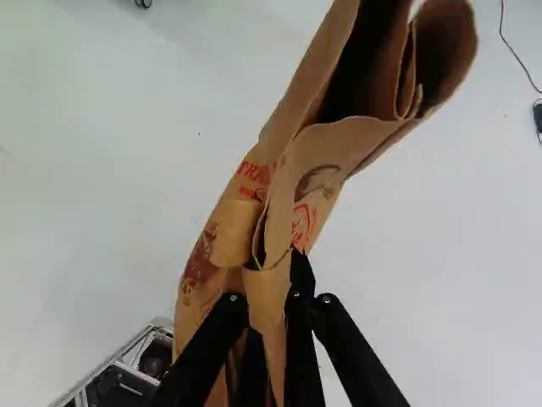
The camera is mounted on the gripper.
1. How far back from the lens is the point at <99, 304>? [cm]
73.1
2. How far back from the lens is the point at <182, 214>? [cm]
81.3
3. How far back from the lens is the point at <69, 64>? [cm]
83.1
4. How far back from the lens is the point at <61, 372>? [cm]
68.3
5. How far back from the lens is the point at <446, 178>? [cm]
97.6
6. How far back from the lens is the point at <325, 361>? [cm]
79.8
7. I'm wondering how far the point at <325, 361> is from the point at <69, 64>. [cm]
164.6
